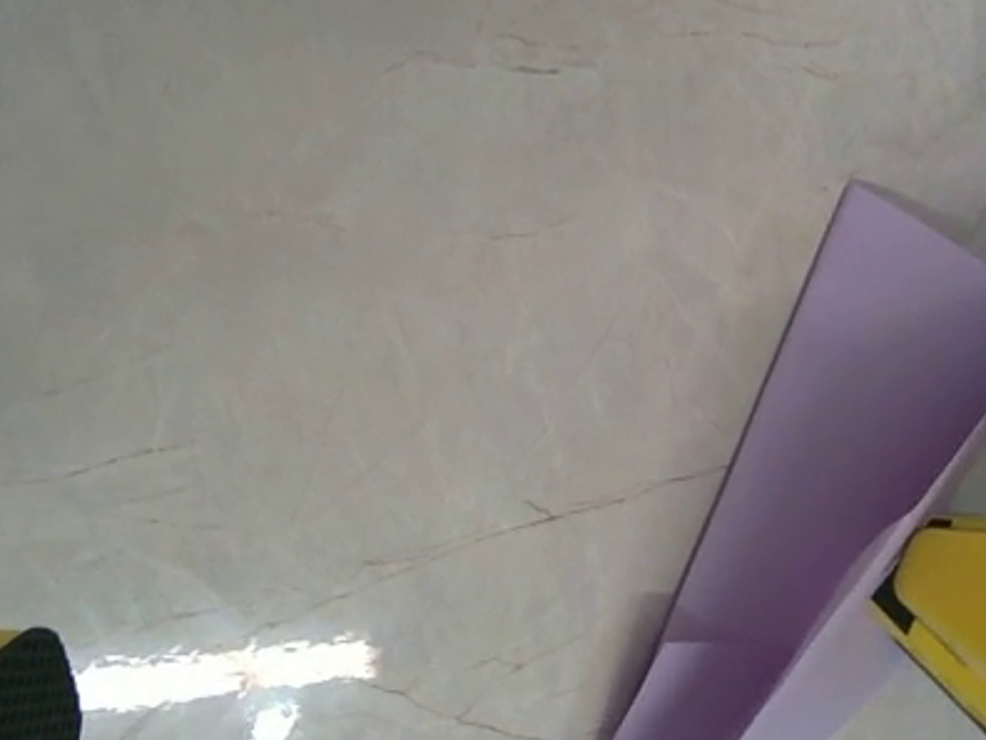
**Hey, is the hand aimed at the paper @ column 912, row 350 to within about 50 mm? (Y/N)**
N

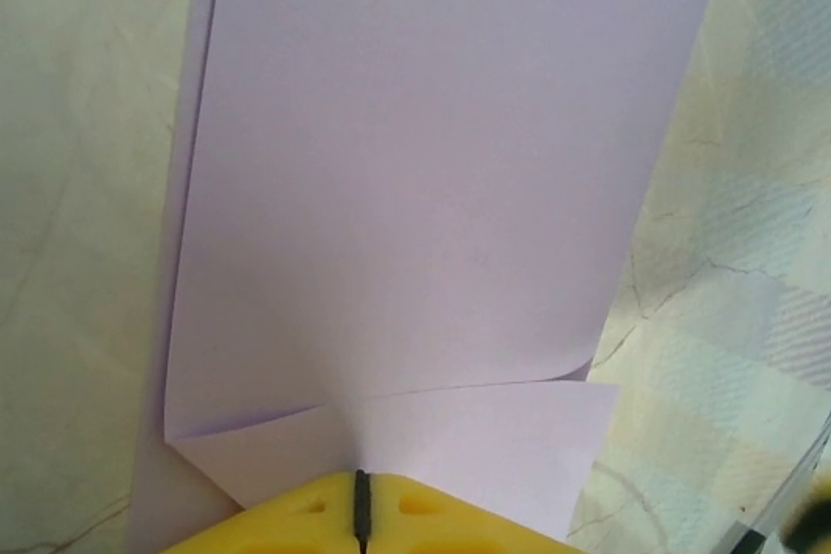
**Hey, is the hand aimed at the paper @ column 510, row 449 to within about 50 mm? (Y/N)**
Y

